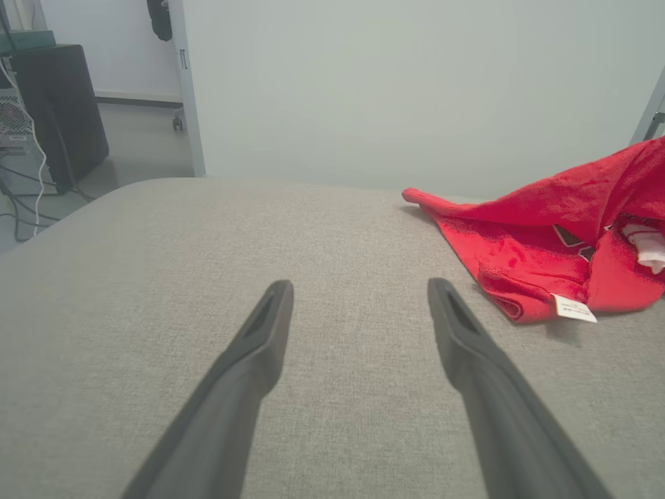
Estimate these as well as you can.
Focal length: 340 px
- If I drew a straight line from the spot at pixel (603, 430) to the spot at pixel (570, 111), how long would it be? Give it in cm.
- Approximately 69 cm.
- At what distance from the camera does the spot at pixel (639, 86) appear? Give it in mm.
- Roughly 610 mm from the viewpoint.
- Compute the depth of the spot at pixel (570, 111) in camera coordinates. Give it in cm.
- Around 66 cm.
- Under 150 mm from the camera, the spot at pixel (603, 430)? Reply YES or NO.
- NO
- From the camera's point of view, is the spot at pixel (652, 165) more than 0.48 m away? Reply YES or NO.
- NO
